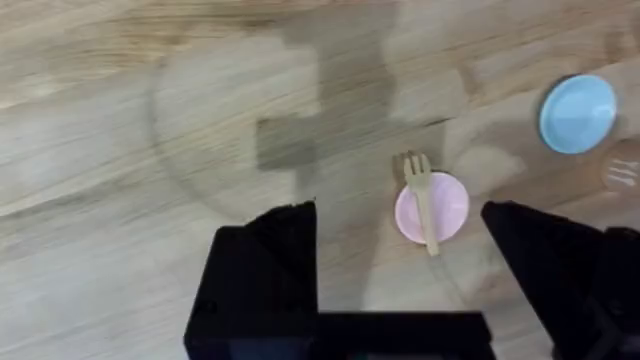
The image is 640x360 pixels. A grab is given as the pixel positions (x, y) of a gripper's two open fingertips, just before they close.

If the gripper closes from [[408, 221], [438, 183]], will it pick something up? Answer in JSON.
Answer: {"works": false, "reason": "slips"}

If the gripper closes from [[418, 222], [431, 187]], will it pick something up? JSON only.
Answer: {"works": false, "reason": "too_narrow"}

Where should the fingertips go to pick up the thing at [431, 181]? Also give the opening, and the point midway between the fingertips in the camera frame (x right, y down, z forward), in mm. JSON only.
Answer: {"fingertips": [[396, 233], [452, 169]], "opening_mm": 90, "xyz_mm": [114, 20, 388]}

